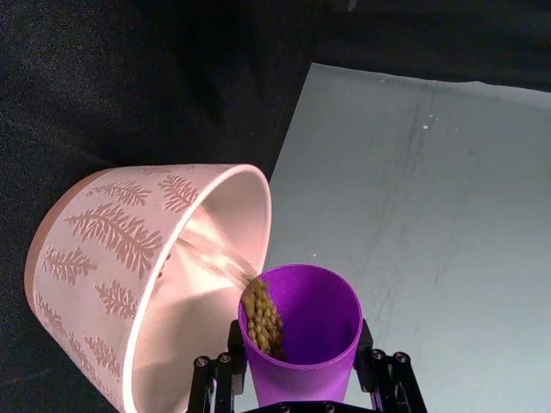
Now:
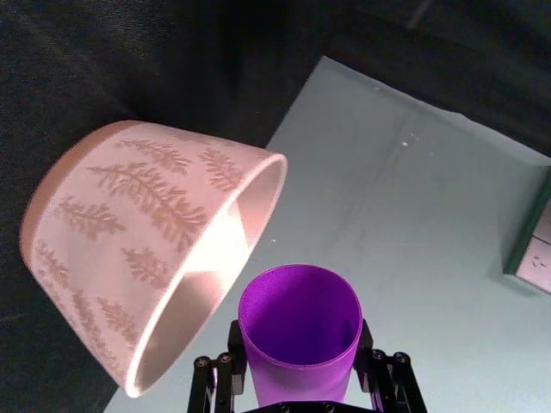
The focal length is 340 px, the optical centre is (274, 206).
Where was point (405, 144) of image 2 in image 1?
[425, 127]
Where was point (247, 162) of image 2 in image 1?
[204, 179]
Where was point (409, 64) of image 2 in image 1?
[408, 48]
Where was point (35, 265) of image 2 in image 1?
[41, 319]
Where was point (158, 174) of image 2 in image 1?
[121, 210]
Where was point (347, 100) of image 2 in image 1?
[355, 100]
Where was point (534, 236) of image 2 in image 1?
out of view
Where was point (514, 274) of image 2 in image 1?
out of view
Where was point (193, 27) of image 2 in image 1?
[147, 70]
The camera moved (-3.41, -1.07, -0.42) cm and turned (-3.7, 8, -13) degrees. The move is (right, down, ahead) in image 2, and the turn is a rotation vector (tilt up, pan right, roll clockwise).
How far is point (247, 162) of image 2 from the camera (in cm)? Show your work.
In image 1: (204, 179)
Lens distortion: small
Without the rotation = (204, 179) rotated by (3.7, -8, 13) degrees = (163, 134)
Disparity in x = 163 - 247 = -84 px
Pixels from centre = 163 - 274 = -111 px
Depth = (focal length * move right - pixels from centre * move ahead) / disparity = (340 * (-3.41) - (-111) * (-0.42)) / (-84) = (-1159.4 - 46.62) / (-84) = -1206.02 / (-84) = 14.4 cm
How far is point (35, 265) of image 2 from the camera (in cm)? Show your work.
In image 1: (41, 319)
Lens distortion: small
Without the rotation = (41, 319) rotated by (3.7, -8, 13) degrees = (-52, 241)
Disparity in x = -52 - 35 = -87 px
Pixels from centre = -52 - 274 = -326 px
Depth = (focal length * move right - pixels from centre * move ahead) / disparity = (340 * (-3.41) - (-326) * (-0.42)) / (-87) = (-1159.4 - 136.92) / (-87) = -1296.32 / (-87) = 14.9 cm
